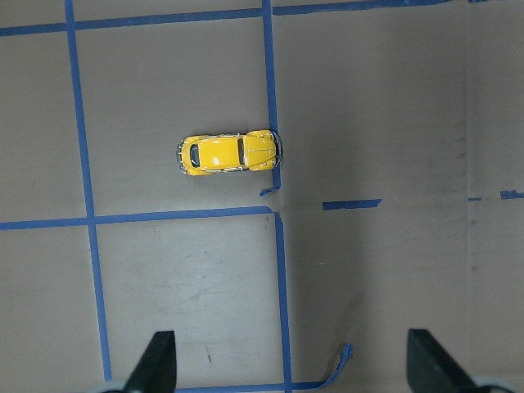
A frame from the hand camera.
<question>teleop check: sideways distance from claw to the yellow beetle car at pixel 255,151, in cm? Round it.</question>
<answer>Left: 2 centimetres</answer>
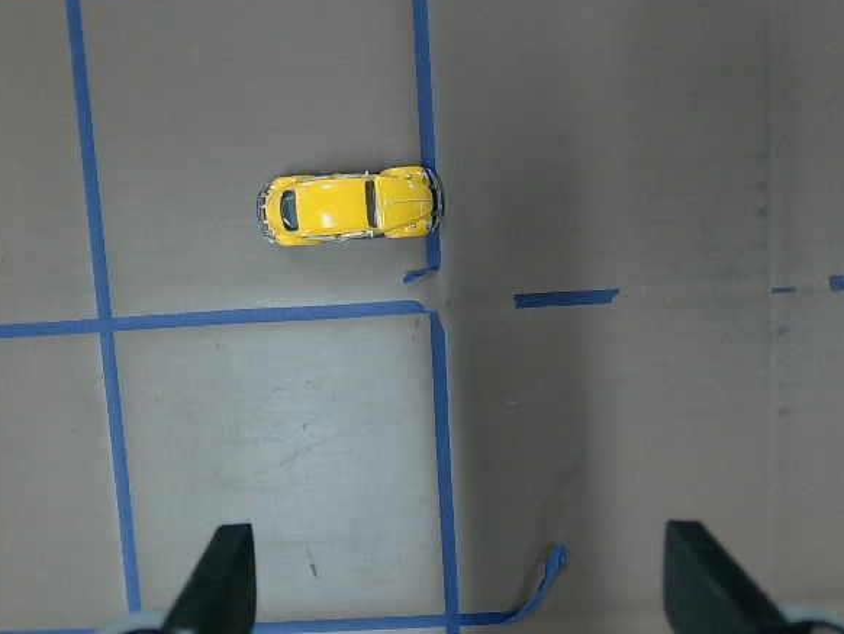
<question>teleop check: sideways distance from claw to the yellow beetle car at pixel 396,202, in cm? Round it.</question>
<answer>Left: 2 centimetres</answer>
